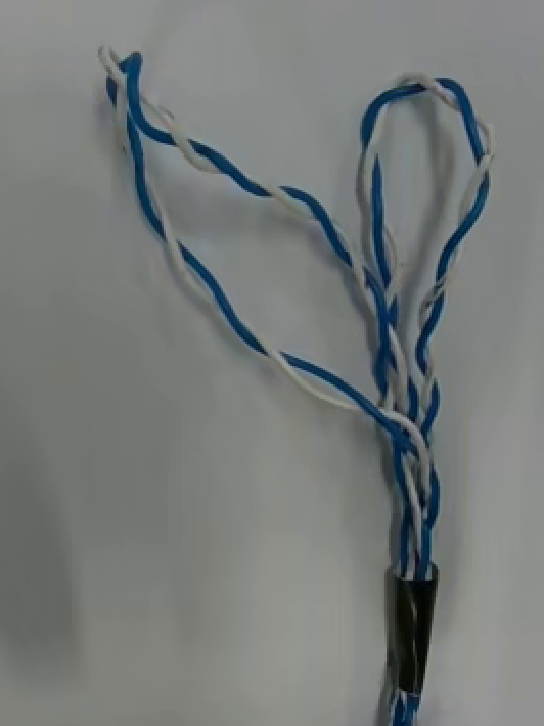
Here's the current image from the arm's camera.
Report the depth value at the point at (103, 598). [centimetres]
11.3
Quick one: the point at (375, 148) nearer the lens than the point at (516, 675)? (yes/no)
Yes.
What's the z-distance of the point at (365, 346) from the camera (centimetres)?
10.4
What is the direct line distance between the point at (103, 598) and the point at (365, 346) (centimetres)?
5.1
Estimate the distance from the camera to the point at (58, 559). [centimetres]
11.0
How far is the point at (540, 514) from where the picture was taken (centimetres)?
11.4
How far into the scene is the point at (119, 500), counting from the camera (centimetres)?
10.8
